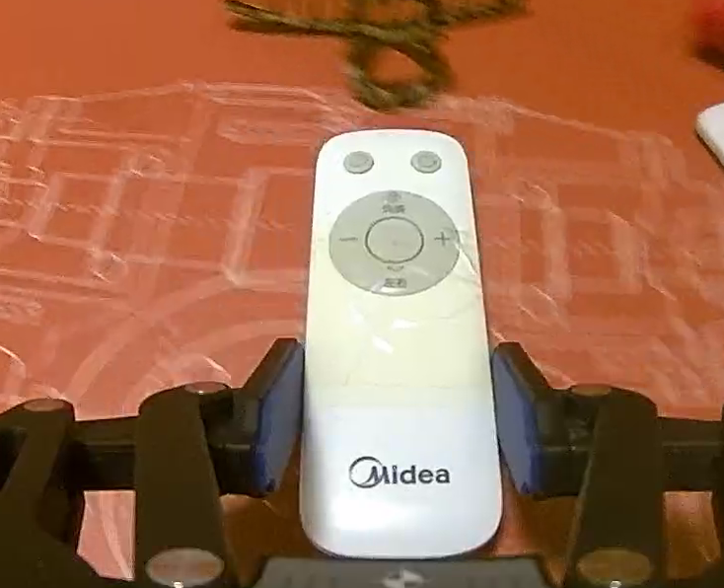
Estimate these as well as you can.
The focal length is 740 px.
The Midea remote at pixel x=394, y=331 from the spot at pixel x=615, y=263, distance (cm)? Round it. Just the number.
=> 7
How far off is the Midea remote at pixel x=394, y=331 from whoever took this picture (cm)? Round it. Just the number.
=> 16
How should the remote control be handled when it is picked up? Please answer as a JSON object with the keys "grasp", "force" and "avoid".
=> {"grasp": "hold it by its two long sides", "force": "gentle but firm", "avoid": "pressing the buttons"}
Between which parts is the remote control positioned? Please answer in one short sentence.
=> The remote control is between the two blue-padded jaws of the gripper.
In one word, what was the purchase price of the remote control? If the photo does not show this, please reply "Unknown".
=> Unknown
How far away does the spot at pixel x=53, y=153 sit from the point where this was shot (cm)? Round it. Just the number.
=> 21
